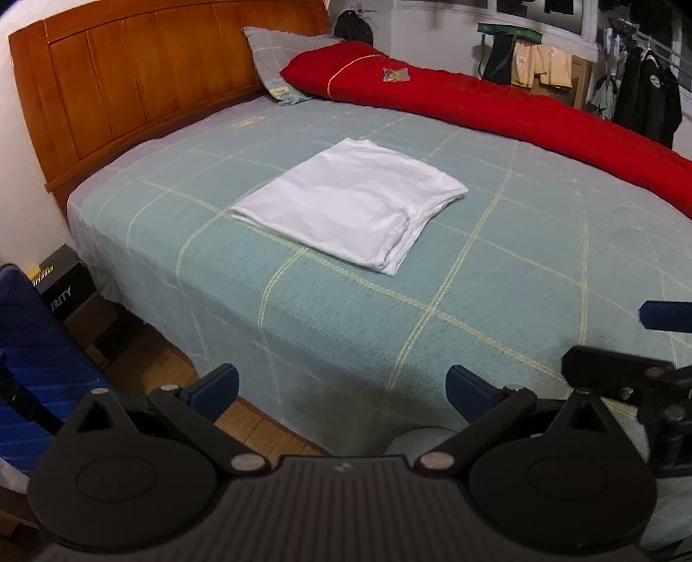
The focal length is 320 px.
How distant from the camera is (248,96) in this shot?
1083 mm

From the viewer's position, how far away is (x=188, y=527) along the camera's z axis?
0.04 m

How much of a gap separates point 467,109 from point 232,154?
0.64m

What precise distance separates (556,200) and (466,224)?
24.6cm

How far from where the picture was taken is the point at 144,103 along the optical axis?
74.7 centimetres

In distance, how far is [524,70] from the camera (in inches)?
51.72

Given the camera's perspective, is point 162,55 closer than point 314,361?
No

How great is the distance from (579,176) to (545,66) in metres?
1.31

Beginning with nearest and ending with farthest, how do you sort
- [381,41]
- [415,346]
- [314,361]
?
1. [415,346]
2. [314,361]
3. [381,41]

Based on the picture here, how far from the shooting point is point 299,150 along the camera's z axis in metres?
0.62

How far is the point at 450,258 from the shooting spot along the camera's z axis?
36.9 centimetres

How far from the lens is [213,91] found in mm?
944

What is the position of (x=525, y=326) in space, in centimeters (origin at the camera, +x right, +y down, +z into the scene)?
(18.9, 3.6, 29.6)

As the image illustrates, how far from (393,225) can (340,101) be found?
0.83 m

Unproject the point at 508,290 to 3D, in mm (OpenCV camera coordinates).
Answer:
(187, 0, 330)

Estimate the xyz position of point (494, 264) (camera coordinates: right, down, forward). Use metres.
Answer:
(0.185, -0.032, 0.361)

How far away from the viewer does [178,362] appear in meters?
0.95

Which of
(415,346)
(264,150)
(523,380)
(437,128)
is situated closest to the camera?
(523,380)

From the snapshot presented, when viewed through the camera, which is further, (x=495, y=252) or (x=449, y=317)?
(x=495, y=252)

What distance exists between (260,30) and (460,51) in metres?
1.69

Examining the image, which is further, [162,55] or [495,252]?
[162,55]

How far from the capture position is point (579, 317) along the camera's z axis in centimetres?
29.7

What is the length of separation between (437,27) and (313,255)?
2525 mm
